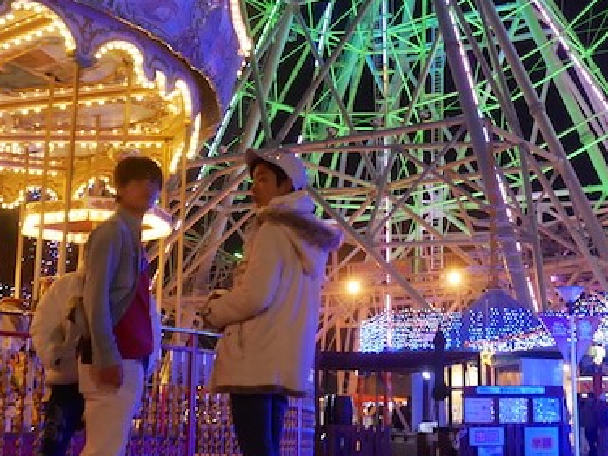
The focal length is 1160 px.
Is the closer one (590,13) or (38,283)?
(38,283)

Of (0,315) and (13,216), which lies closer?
(0,315)

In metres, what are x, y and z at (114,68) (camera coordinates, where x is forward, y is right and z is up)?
(11.48, -1.84, 1.56)

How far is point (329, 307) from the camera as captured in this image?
29869 mm

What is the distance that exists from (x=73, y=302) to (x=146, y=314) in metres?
0.50

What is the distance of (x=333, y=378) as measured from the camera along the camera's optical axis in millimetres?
22135

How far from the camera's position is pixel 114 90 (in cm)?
1199

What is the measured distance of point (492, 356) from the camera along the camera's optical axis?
2833 cm

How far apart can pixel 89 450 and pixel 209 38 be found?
6.24 metres

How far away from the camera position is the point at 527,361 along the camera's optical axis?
27.9m

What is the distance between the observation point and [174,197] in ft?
58.3

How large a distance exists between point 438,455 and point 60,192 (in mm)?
9281

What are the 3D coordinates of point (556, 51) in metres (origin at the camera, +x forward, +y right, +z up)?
(20.68, 4.62, 3.22)

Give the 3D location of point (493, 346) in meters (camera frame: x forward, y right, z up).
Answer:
(27.83, 4.55, -2.82)

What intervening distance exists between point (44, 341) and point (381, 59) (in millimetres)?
18090

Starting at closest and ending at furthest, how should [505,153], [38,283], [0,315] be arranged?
[0,315] → [38,283] → [505,153]

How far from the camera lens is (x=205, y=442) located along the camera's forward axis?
9066 millimetres

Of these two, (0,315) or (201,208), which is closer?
(0,315)

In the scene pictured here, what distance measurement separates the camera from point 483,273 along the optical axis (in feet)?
86.9

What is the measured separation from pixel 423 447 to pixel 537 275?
4.67 m

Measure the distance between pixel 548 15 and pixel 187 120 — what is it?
29.2ft

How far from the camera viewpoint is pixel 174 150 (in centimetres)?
1309

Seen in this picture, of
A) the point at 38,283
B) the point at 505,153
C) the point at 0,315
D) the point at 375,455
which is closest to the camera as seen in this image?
the point at 0,315
